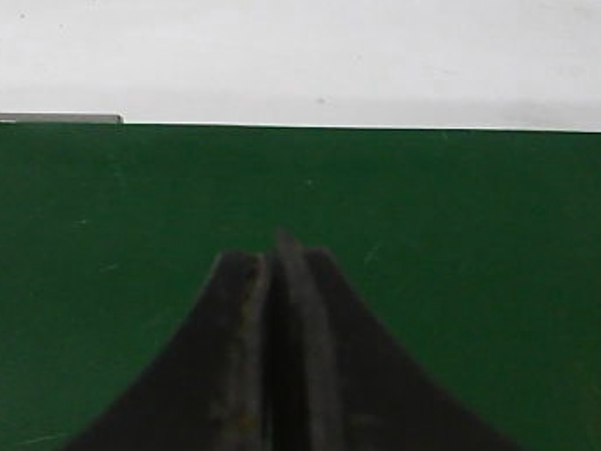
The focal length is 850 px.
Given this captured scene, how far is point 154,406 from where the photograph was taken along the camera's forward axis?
78 millimetres

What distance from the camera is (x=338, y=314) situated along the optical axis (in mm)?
99

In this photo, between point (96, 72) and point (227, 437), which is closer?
point (227, 437)

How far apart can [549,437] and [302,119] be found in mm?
214

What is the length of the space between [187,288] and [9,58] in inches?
8.14

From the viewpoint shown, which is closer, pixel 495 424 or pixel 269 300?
pixel 269 300

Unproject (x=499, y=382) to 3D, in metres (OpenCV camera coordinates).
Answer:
(0.073, 0.057, 0.331)

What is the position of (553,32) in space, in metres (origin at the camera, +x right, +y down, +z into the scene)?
(0.157, -0.120, 0.529)

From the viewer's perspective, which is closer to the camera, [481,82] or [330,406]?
[330,406]

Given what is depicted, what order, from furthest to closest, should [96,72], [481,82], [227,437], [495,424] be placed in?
[481,82], [96,72], [495,424], [227,437]

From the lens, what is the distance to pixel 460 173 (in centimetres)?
37.7

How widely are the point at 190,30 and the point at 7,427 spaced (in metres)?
0.266

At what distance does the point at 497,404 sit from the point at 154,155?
165 mm

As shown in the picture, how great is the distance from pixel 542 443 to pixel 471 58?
0.841ft

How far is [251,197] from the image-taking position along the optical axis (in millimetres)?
355

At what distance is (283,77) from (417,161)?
133 millimetres

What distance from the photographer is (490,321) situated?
0.343 m

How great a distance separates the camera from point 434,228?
36.1cm

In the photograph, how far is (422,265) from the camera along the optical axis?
1.151 feet

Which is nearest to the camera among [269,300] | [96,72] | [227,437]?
[227,437]

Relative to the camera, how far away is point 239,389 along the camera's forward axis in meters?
0.081

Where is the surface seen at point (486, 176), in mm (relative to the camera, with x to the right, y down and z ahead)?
(81, -22, 377)

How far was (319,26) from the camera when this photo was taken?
504mm
